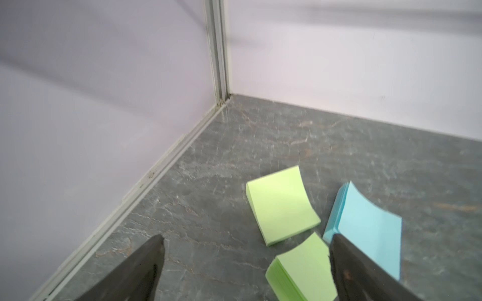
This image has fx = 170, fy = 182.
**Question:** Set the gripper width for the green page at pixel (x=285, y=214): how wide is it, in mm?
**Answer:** 78 millimetres.

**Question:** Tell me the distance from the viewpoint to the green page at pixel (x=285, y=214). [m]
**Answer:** 0.222 metres.

